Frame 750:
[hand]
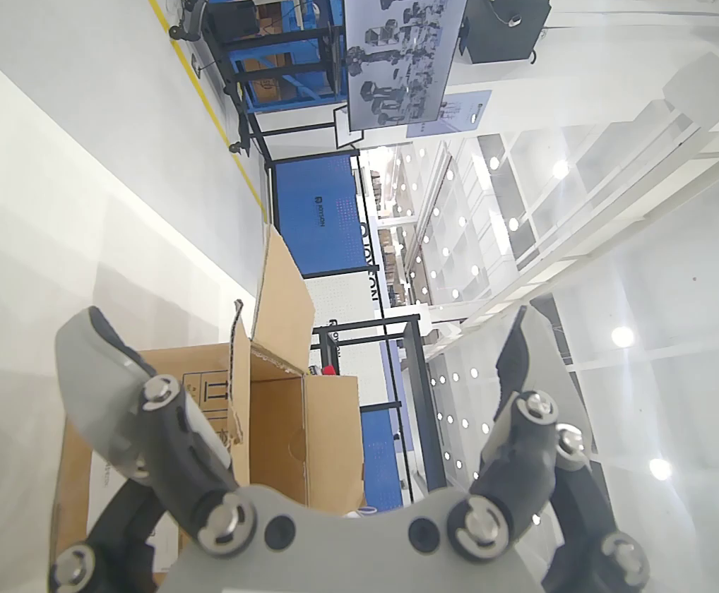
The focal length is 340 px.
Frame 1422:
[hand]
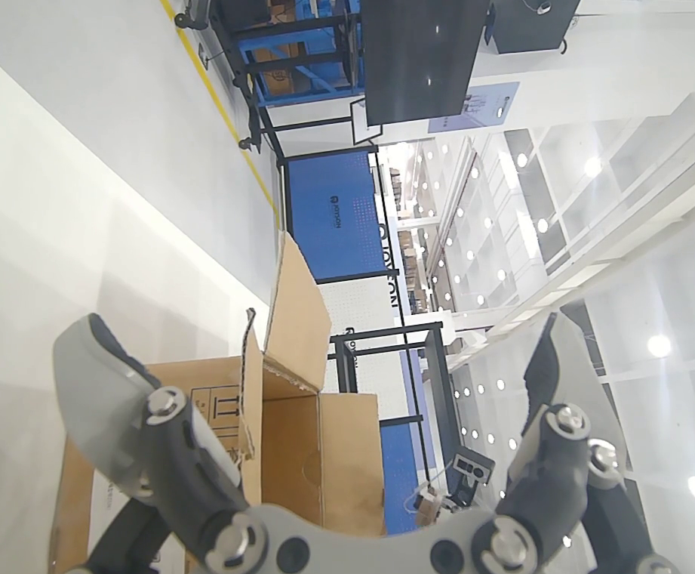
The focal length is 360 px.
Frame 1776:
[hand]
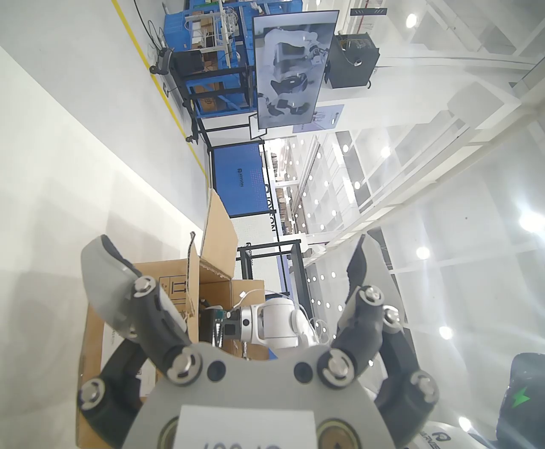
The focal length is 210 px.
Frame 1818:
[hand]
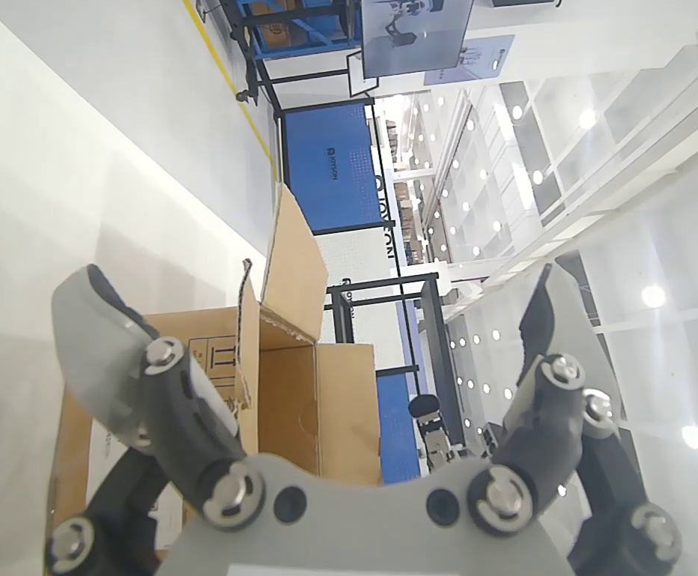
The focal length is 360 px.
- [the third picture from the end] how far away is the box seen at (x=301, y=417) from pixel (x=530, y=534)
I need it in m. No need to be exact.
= 0.5
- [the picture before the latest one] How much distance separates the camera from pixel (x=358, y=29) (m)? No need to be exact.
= 3.0
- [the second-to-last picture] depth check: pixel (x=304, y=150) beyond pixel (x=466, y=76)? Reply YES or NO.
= YES
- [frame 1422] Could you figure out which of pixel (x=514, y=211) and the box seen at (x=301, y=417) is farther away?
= pixel (x=514, y=211)
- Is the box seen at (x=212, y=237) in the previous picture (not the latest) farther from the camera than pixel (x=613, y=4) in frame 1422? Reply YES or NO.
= NO
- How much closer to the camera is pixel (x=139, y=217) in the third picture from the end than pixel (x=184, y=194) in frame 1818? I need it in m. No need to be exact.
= 0.1
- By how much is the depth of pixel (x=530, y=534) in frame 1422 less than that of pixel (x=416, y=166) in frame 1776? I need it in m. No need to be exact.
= 4.1
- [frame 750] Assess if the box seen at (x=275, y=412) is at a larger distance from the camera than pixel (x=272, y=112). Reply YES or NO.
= NO
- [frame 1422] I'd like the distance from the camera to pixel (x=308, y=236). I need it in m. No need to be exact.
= 3.8
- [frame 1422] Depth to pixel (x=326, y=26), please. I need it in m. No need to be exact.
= 2.4
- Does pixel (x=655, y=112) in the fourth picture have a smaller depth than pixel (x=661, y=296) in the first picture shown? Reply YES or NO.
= YES
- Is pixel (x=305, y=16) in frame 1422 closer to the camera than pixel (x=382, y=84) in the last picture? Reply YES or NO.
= YES
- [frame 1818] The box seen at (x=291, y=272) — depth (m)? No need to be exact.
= 0.4
